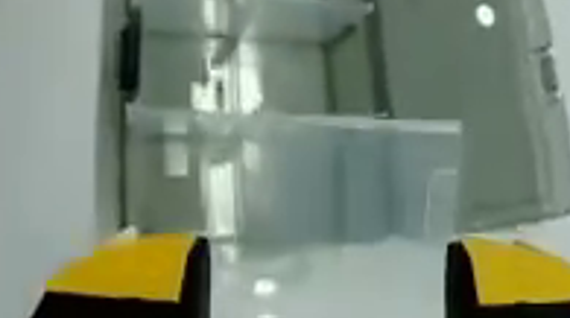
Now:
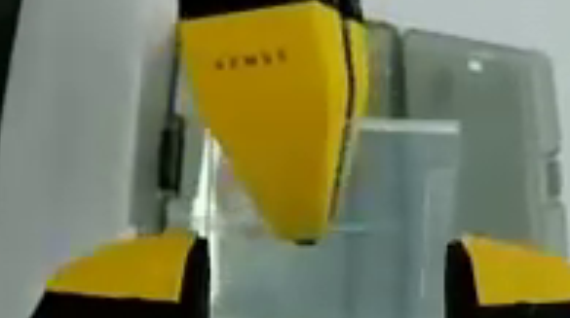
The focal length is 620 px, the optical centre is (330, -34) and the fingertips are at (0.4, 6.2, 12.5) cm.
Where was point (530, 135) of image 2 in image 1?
[518, 31]
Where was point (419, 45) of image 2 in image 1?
out of view
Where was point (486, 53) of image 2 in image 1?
out of view
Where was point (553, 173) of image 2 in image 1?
[548, 70]
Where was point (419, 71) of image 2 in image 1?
out of view
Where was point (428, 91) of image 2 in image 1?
out of view
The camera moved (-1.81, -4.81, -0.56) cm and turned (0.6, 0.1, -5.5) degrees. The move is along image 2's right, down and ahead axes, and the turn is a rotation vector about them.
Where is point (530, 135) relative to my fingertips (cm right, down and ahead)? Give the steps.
In image 1: (518, 31)
Lens distortion: too large to triangulate
Depth ~ 35.2 cm
Right of the camera ~ 12.1 cm
Down from the camera ~ 10.2 cm
From the fingertips = (right, down, depth) - fingertips = (12.1, 10.2, 35.2) - (0.4, 6.2, 12.5) = (11.7, 4.0, 22.7) cm
Would closing now pinch that exact spot? no
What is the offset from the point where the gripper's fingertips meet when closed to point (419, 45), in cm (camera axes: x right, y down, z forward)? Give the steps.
In image 1: out of view, so can't triangulate
Depth ~ 33.8 cm
Right of the camera = (x - centre x) * depth / focal length = (419 - 330) * 33.8 / 620 = 4.9 cm
Down from the camera = (y - centre y) * depth / focal length = (45 - (-34)) * 33.8 / 620 = 4.3 cm
From the fingertips = (right, down, depth) - fingertips = (4.9, 4.3, 33.8) - (0.4, 6.2, 12.5) = (4.5, -1.9, 21.3) cm
Would closing now pinch that exact spot? no
